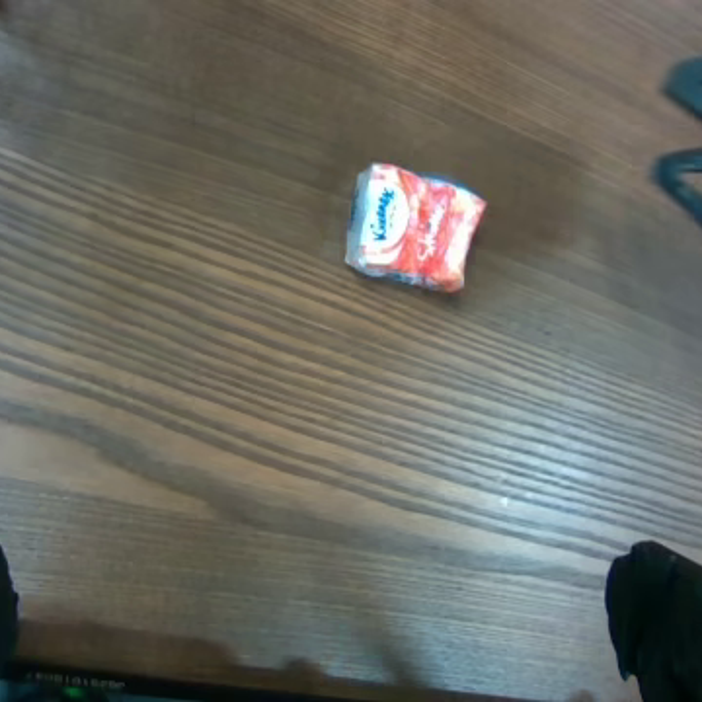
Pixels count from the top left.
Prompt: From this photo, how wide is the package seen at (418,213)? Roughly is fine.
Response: It's about 7 cm across.

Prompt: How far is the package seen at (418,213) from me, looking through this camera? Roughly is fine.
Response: Estimated at 33 cm.

